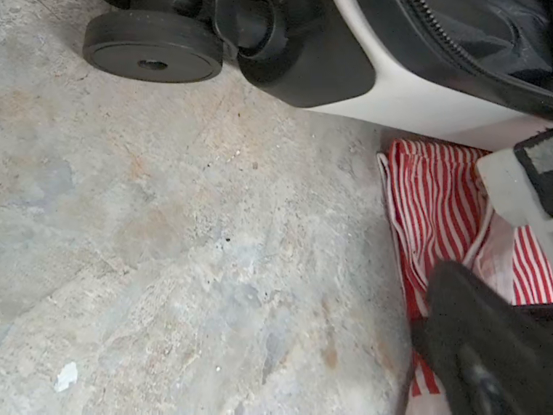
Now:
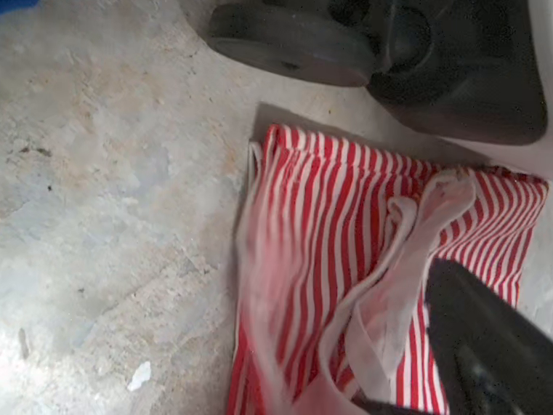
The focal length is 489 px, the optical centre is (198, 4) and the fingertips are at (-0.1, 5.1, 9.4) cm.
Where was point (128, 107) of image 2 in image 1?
[24, 128]
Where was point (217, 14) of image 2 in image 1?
[87, 33]
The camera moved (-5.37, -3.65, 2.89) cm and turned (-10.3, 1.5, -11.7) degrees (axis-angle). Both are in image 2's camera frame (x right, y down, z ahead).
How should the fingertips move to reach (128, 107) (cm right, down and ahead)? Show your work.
Match in image 1: (24, 128)
Lens distortion: small
Without the rotation = (24, 128) rotated by (10.3, -1.5, 11.7) degrees = (1, 1)
Disparity in x = 1 − 128 = -127 px
Pixels from centre = 1 − 198 = -197 px
Depth = (focal length × move right − pixels from centre × move ahead) / disparity = (489 × (-5.37) − (-197) × 2.89) / (-127) = (-2625.93 − (-569.33)) / (-127) = -2056.6 / (-127) = 16.2 cm
Right of the camera ≈ -2.3 cm
Down from the camera ≈ 3.2 cm
Offset = (right, down, depth) − fingertips = (-2.3, 3.2, 16.2) − (-0.1, 5.1, 9.4) = (-2.2, -1.9, 6.8) cm
Between the fingers? no
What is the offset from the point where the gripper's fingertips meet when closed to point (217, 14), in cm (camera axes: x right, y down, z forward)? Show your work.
Match in image 1: (87, 33)
Lens distortion: small
Without the rotation = (87, 33) rotated by (10.3, -1.5, 11.7) degrees = (78, -80)
Disparity in x = 78 − 217 = -139 px
Pixels from centre = 78 − 198 = -120 px
Depth = (focal length × move right − pixels from centre × move ahead) / disparity = (489 × (-5.37) − (-120) × 2.89) / (-139) = (-2625.93 − (-346.8)) / (-139) = -2279.13 / (-139) = 16.4 cm
Right of the camera = (x − centre x) × depth / focal length = (217 − 198) × 16.4 / 489 = 0.6 cm
Down from the camera = (y − centre y) × depth / focal length = (14 − 4) × 16.4 / 489 = 0.3 cm
Offset = (right, down, depth) − fingertips = (0.6, 0.3, 16.4) − (-0.1, 5.1, 9.4) = (0.7, -4.8, 7.0) cm
Between the fingers? no
